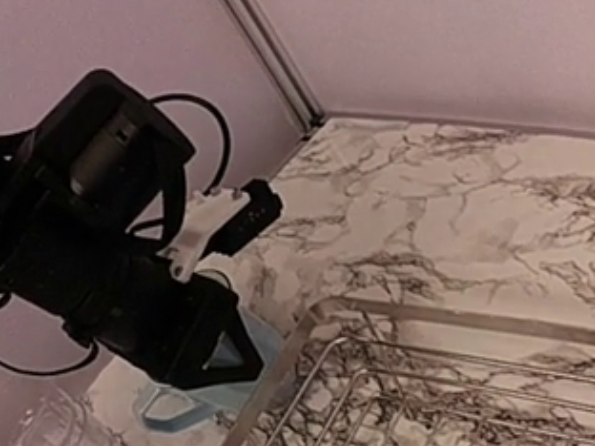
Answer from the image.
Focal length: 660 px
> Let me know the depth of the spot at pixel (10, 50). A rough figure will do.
Approximately 67 cm
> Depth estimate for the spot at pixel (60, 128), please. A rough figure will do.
Approximately 31 cm
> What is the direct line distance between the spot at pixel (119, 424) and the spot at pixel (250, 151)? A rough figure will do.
Approximately 42 cm
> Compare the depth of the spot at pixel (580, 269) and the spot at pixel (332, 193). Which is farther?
The spot at pixel (332, 193)
